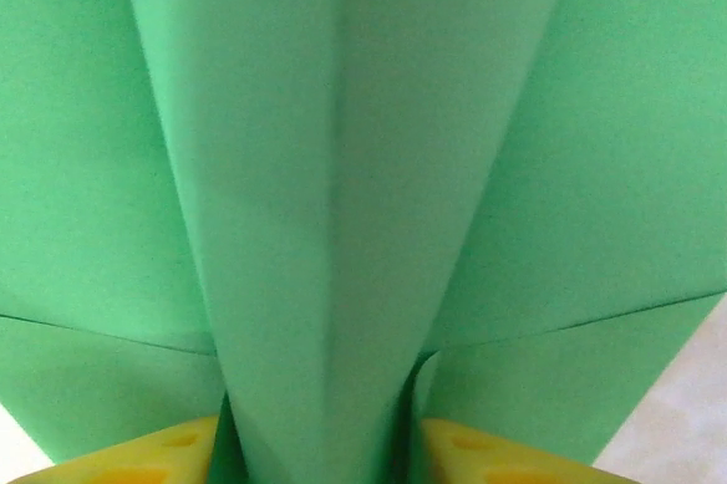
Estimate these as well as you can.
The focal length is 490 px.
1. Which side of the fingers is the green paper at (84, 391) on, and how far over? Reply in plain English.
The left-right offset of the green paper at (84, 391) with respect to the end effector is 4.3 centimetres left.
